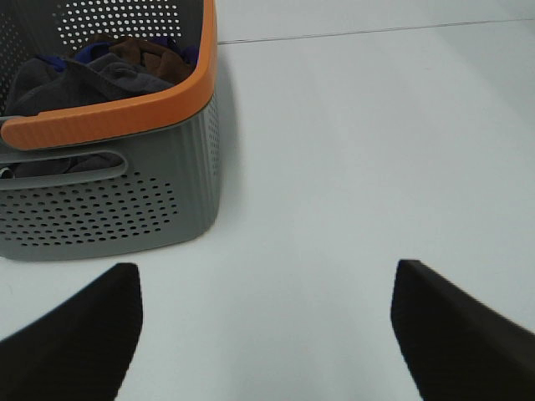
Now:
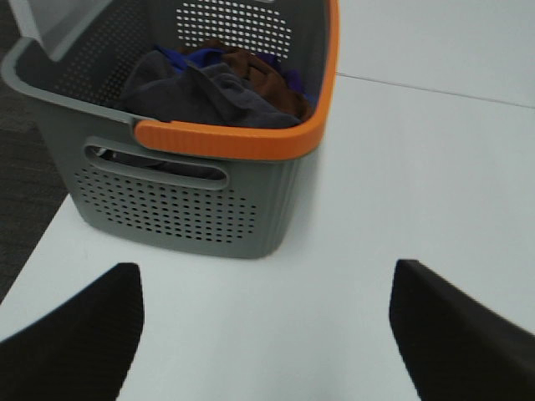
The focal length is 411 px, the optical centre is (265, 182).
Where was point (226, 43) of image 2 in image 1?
[115, 37]
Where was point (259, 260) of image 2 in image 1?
[197, 240]
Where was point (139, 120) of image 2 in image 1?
[3, 121]
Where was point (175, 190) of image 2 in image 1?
[77, 189]
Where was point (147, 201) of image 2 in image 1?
[53, 212]
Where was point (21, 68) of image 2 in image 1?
out of view
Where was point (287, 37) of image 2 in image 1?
[175, 14]
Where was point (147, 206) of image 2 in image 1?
[55, 217]
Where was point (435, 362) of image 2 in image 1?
on the gripper
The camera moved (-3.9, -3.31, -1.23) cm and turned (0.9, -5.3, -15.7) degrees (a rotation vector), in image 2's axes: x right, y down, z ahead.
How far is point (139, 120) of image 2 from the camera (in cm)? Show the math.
Same point in image 1: (3, 121)
Lens distortion: small
Corrected for the turn = (3, 121) rotated by (-0.9, 5.3, 15.7) degrees = (77, 70)
Shift in x = 77 - 139 = -62 px
Pixels from centre = 77 - 265 = -188 px
Depth = (focal length * move right - pixels from centre * move ahead) / shift = (411 * (-3.9) - (-188) * (-1.23)) / (-62) = (-1602.9 - 231.24) / (-62) = -1834.14 / (-62) = 29.6 cm
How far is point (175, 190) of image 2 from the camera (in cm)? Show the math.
Same point in image 1: (77, 189)
Lens distortion: small
Corrected for the turn = (77, 189) rotated by (-0.9, 5.3, 15.7) degrees = (125, 151)
Shift in x = 125 - 175 = -50 px
Pixels from centre = 125 - 265 = -140 px
Depth = (focal length * move right - pixels from centre * move ahead) / shift = (411 * (-3.9) - (-140) * (-1.23)) / (-50) = (-1602.9 - 172.2) / (-50) = -1775.1 / (-50) = 35.5 cm
